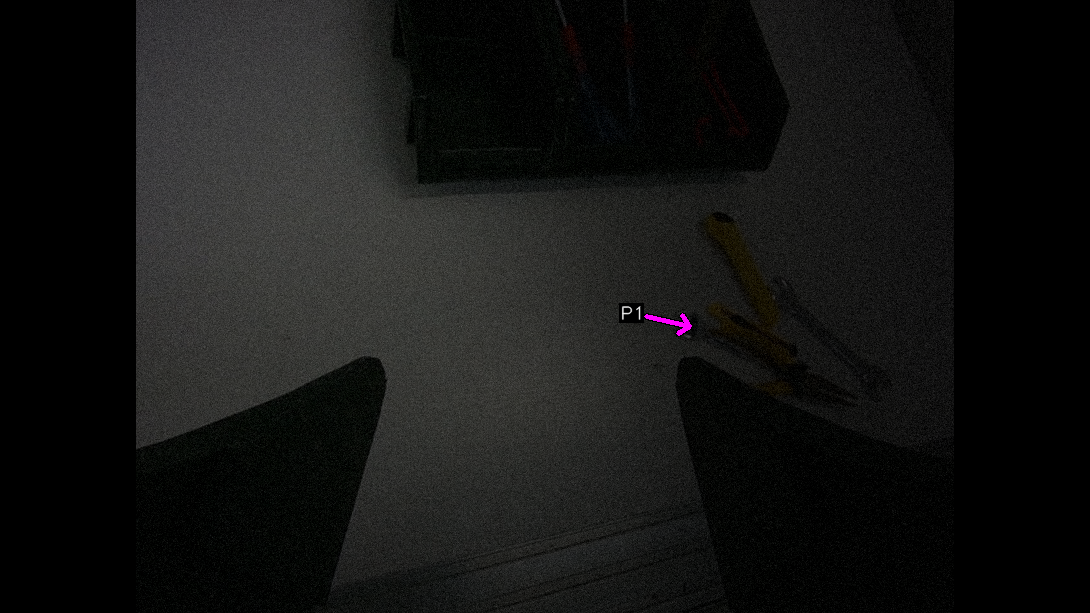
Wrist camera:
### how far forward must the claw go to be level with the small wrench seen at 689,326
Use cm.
19.9 centimeters more.

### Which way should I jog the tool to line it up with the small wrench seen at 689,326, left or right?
It's right for the small wrench seen at 689,326.

